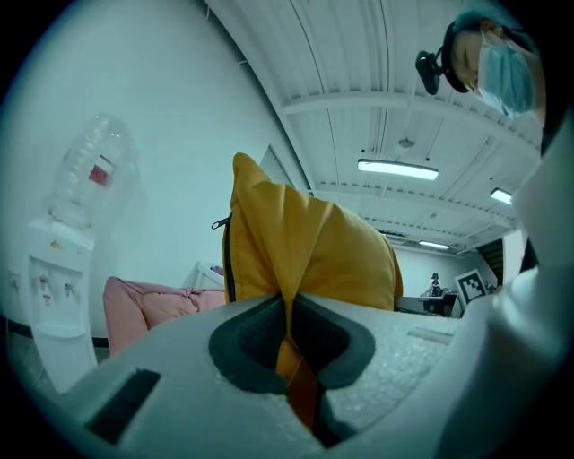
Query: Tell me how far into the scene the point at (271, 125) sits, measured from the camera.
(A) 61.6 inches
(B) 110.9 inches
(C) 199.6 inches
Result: A
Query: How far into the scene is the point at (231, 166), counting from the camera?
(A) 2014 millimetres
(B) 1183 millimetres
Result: B
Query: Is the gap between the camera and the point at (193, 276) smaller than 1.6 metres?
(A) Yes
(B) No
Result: A
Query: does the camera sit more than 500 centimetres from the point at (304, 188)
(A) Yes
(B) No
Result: B
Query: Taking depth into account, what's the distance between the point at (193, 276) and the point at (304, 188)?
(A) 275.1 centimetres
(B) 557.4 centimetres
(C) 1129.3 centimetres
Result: A
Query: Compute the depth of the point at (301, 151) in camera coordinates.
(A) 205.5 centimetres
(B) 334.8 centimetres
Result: A
